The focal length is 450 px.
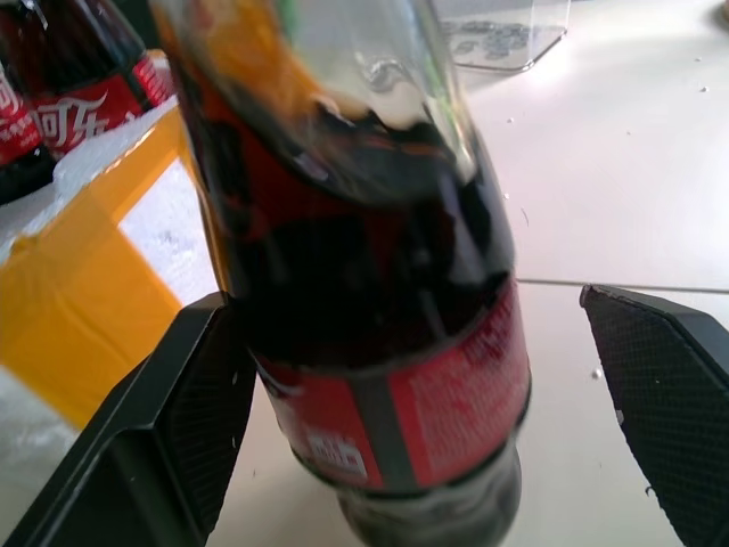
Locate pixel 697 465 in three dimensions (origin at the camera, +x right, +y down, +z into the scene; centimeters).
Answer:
(4.9, 2.8, 6.5)

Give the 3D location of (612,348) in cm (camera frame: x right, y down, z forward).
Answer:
(4.9, 1.5, 8.8)

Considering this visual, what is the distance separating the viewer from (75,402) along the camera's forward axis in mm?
127

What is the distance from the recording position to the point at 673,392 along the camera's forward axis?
0.230ft

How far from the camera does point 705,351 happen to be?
0.064 m

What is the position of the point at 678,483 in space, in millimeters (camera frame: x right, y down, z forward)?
(49, 33, 69)

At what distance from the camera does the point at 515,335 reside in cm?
8.9

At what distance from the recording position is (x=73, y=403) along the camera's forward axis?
127 mm

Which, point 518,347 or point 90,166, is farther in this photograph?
point 90,166

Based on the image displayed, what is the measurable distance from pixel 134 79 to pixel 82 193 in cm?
6.8

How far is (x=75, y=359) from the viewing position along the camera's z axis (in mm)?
127

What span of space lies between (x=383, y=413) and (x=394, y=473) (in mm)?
15

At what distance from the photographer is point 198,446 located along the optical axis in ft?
0.214

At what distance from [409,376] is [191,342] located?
0.110 feet

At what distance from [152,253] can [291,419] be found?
0.100m

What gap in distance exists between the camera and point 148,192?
0.507ft

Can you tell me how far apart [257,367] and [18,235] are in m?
0.086

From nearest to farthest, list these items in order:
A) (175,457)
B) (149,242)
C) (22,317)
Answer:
(175,457) → (22,317) → (149,242)

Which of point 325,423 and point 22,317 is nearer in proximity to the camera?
point 325,423

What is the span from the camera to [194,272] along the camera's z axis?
0.173 metres

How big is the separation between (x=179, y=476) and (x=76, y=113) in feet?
0.531

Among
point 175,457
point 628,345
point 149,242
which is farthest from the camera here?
point 149,242
